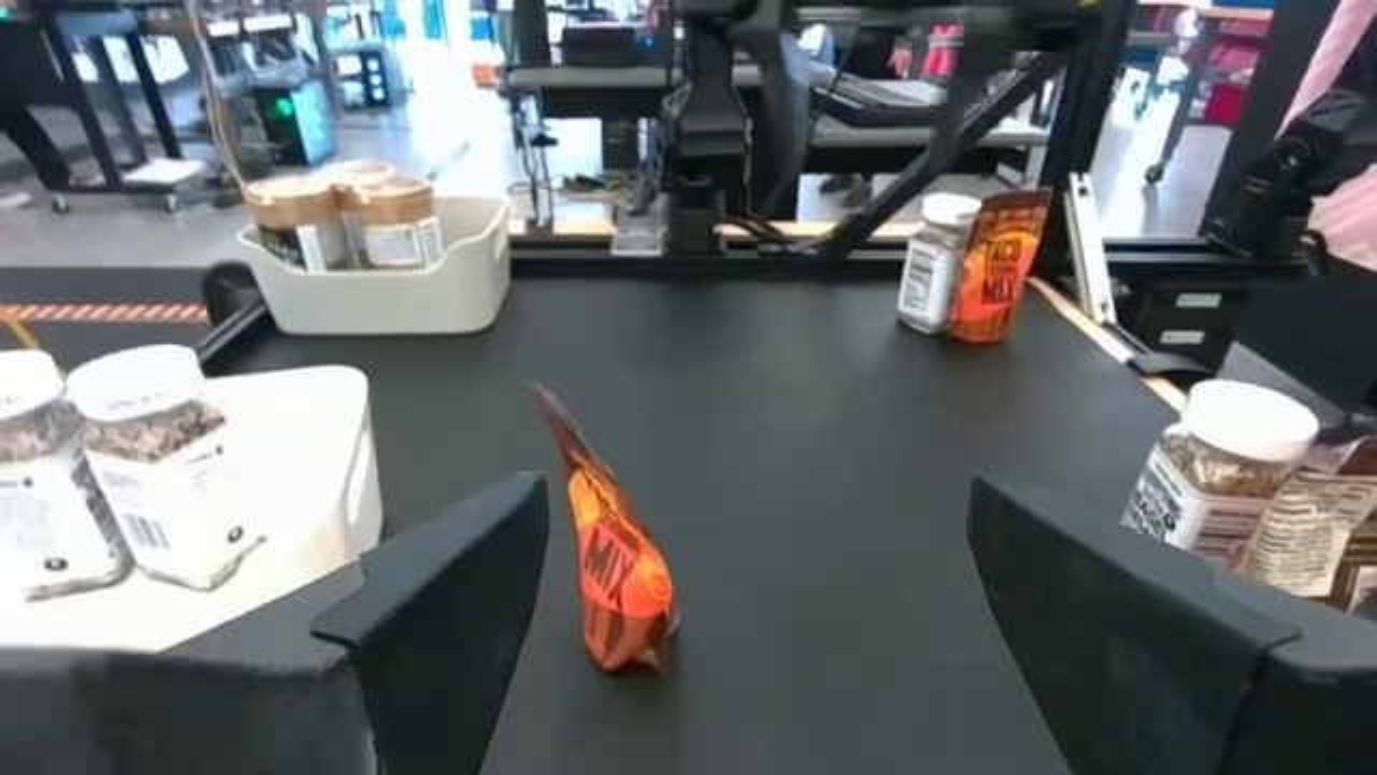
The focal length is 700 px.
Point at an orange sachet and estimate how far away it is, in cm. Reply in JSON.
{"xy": [1012, 218], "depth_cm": 53.4}
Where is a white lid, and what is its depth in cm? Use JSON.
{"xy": [1251, 420], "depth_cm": 28.8}
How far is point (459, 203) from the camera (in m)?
0.627
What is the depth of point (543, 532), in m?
0.107
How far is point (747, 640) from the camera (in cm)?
31.6
